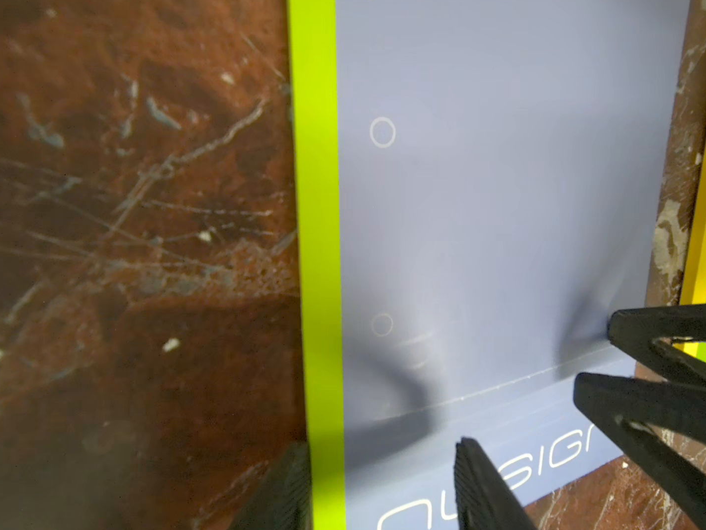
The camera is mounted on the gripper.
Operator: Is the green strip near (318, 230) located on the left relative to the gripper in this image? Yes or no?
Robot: Yes
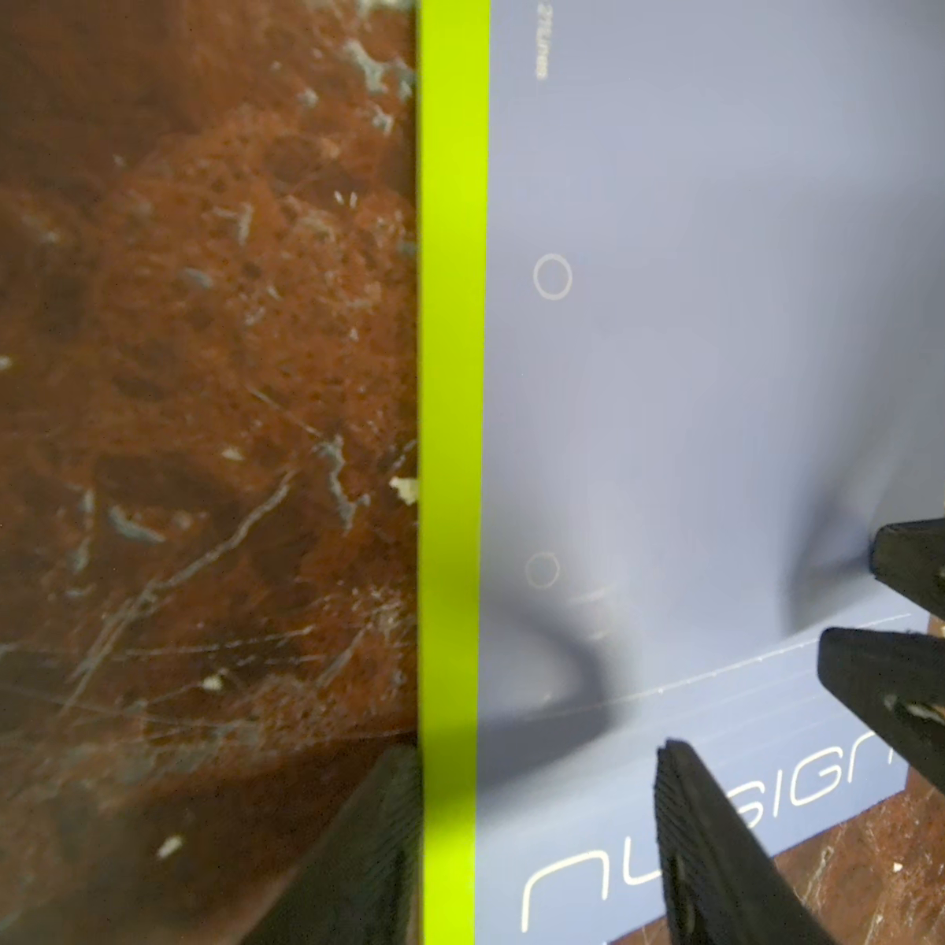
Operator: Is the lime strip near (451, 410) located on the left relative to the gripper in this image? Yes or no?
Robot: Yes
